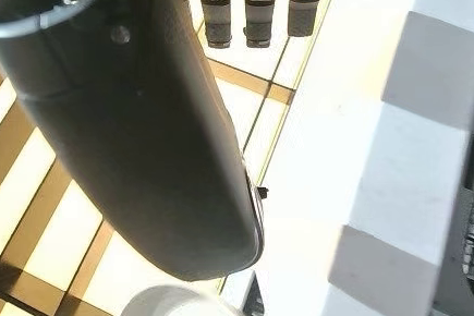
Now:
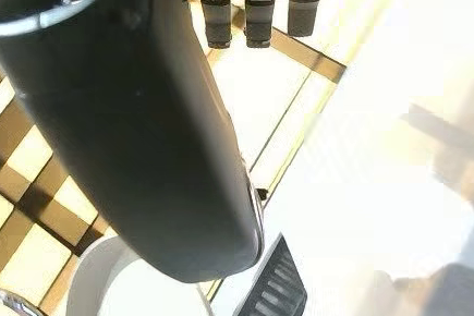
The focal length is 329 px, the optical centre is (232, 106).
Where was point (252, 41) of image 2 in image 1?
on the gripper
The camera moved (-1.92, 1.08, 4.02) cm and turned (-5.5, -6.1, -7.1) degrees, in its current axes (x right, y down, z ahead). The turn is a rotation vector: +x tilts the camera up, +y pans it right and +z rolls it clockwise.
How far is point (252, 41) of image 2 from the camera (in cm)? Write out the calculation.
Match in image 1: it moves with the camera, so can't triangulate
Depth by eye ≈ 19.4 cm
